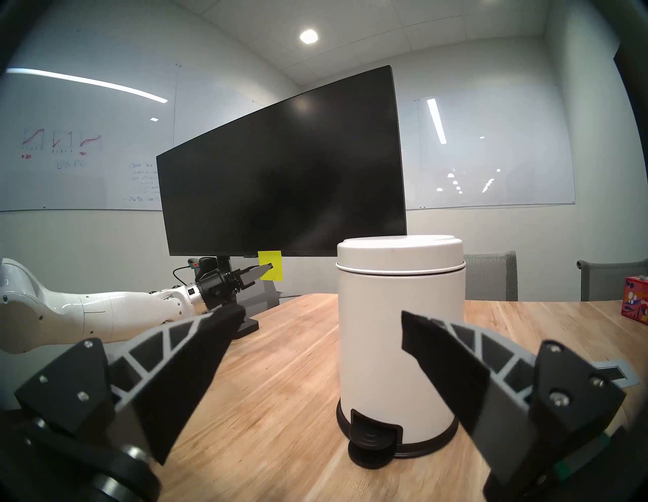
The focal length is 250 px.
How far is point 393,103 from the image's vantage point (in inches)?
16.66

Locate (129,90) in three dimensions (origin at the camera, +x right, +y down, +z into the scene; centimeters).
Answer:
(-135.1, -109.9, 144.6)

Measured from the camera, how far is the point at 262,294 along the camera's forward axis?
1.345m

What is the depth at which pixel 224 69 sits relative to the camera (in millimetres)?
2199

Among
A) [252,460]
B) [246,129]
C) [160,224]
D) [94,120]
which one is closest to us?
[252,460]

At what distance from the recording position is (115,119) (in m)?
1.389

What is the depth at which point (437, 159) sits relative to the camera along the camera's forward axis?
8.204 feet

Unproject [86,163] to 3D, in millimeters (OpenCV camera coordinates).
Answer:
(-1451, -515, 1259)

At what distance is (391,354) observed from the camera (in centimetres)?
26.6

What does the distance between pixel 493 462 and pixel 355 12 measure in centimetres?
299.4

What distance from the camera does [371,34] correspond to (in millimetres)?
2283

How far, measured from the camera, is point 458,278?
0.271 metres

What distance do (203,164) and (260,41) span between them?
2647mm

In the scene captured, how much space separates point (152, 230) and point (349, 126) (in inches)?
68.87

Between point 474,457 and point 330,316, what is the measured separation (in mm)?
596

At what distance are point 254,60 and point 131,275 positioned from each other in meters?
2.597

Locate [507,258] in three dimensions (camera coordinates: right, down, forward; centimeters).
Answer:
(78.5, 5.1, 94.8)

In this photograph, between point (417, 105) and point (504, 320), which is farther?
point (417, 105)

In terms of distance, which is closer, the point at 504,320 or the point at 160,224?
the point at 504,320

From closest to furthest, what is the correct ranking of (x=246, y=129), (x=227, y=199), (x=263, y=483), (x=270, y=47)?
1. (x=263, y=483)
2. (x=246, y=129)
3. (x=227, y=199)
4. (x=270, y=47)

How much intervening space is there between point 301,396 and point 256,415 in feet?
0.275

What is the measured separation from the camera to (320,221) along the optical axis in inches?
21.17

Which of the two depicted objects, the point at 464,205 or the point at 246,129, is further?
the point at 464,205
